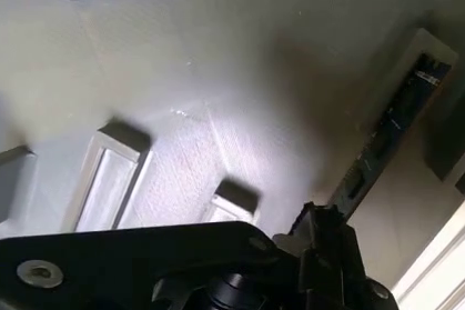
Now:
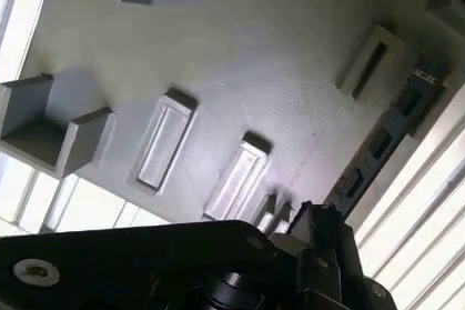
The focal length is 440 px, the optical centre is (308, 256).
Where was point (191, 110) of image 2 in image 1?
[140, 151]
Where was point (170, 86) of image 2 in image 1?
[111, 117]
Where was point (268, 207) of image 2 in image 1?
hidden
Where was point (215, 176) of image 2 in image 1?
hidden
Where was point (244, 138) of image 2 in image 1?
[219, 189]
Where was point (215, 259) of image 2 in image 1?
on the gripper
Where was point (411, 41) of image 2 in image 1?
[462, 51]
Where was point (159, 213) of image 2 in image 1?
hidden
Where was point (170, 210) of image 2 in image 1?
hidden
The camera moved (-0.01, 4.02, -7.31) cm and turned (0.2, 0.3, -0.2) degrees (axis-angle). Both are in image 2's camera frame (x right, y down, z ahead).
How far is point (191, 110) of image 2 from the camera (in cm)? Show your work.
Same point in image 1: (140, 151)
Lens distortion: small
Corrected for the turn = (140, 151) rotated by (-0.2, -0.3, 0.2) degrees = (138, 152)
Parallax in x = 138 − 191 = -53 px
Pixels from centre = 138 − 308 = -170 px
Depth = (focal length × move right − pixels from centre × move ahead) / parallax = (440 × (-0.01) − (-170) × (-7.31)) / (-53) = (-4.4 − 1242.7) / (-53) = -1247.1 / (-53) = 23.5 cm
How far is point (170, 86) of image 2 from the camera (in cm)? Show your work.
Same point in image 1: (111, 117)
Lens distortion: small
Corrected for the turn = (111, 117) rotated by (-0.2, -0.3, 0.2) degrees = (109, 118)
Parallax in x = 109 − 170 = -61 px
Pixels from centre = 109 − 308 = -199 px
Depth = (focal length × move right − pixels from centre × move ahead) / parallax = (440 × (-0.01) − (-199) × (-7.31)) / (-61) = (-4.4 − 1454.69) / (-61) = -1459.09 / (-61) = 23.9 cm
